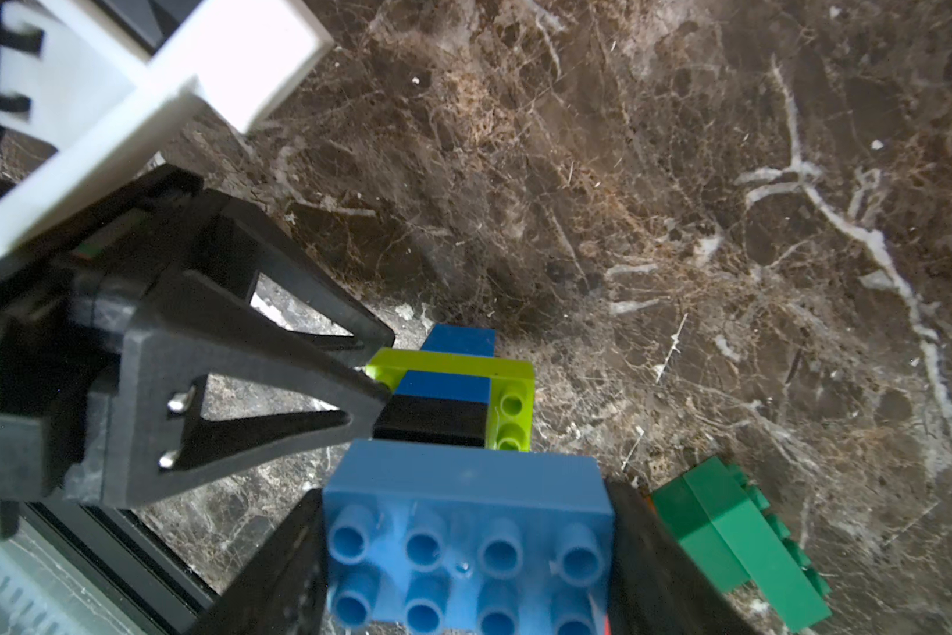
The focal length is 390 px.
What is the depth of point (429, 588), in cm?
8.3
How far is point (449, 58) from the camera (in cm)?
18.2
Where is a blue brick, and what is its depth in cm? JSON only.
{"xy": [471, 536], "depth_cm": 8.4}
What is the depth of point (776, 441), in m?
0.194
